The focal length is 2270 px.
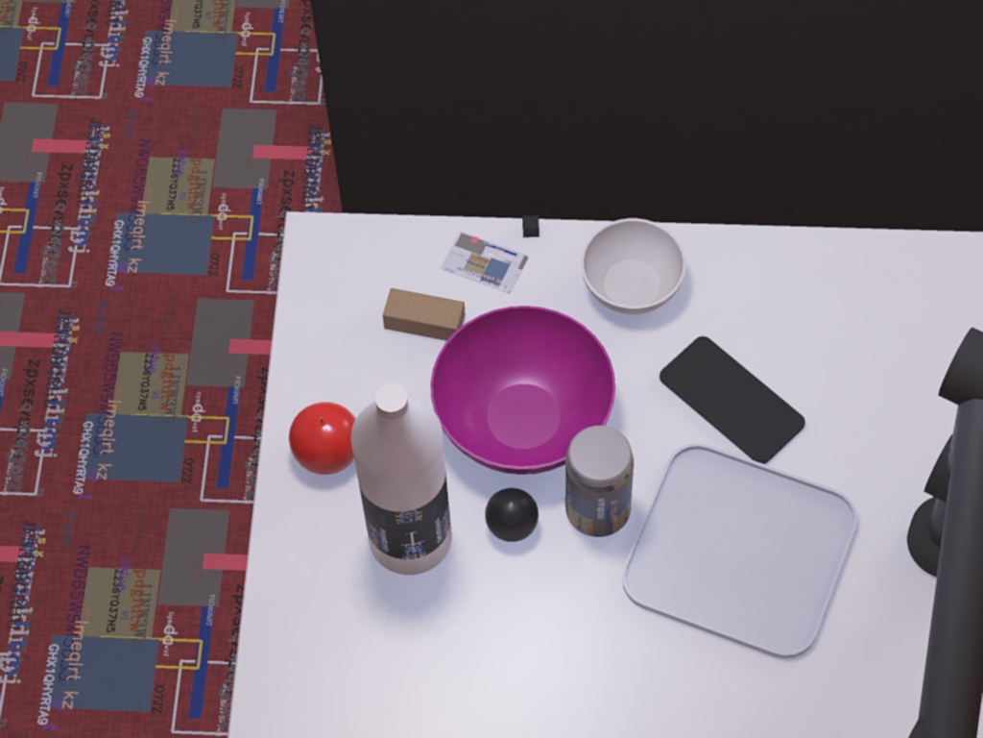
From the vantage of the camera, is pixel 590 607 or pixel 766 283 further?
pixel 766 283

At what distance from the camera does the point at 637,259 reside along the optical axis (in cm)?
253.6

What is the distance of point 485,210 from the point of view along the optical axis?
10.526 ft

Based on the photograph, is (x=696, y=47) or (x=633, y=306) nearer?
(x=633, y=306)

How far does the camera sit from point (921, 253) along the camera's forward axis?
2.537 meters

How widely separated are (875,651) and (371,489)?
0.546 meters

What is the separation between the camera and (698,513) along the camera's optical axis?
2.387 metres

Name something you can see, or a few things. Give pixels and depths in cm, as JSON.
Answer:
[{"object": "card", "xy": [485, 262], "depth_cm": 254.5}, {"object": "phone", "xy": [731, 400], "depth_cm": 244.5}]

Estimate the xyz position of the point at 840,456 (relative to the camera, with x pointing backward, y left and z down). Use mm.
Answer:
(-2418, -372, 94)

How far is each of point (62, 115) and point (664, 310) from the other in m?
1.360

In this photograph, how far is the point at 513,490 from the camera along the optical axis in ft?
7.717

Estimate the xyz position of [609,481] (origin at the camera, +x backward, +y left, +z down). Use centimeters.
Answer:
(-226.7, -11.8, 11.3)

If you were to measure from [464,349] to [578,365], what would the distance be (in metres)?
0.125

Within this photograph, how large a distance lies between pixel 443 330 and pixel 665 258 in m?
0.262

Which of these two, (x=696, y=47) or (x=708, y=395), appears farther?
(x=696, y=47)

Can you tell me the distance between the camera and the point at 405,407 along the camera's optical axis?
211.6 cm

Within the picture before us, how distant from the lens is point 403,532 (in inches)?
89.46

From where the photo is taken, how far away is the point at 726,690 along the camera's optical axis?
2294mm
